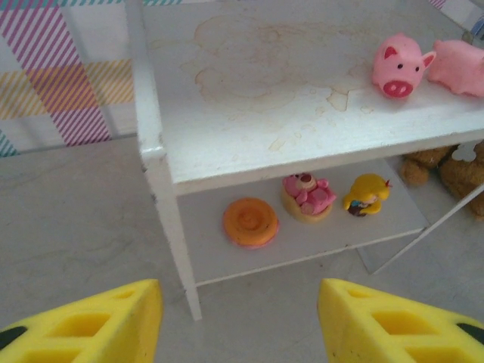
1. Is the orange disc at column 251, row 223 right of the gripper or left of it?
right
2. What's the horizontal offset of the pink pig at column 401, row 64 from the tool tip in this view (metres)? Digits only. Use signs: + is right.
0.105
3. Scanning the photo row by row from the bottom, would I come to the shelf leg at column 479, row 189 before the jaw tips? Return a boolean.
False
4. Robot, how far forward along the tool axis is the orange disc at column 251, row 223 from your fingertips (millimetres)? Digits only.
198
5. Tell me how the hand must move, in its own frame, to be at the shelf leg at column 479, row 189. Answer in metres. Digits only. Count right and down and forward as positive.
0.228, 0.055, 0.177
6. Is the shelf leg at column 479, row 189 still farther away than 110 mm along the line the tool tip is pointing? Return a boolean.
True
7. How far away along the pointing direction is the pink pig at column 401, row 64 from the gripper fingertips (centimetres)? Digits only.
13.5
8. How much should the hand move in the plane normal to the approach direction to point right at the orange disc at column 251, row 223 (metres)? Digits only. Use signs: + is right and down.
0.014, 0.106
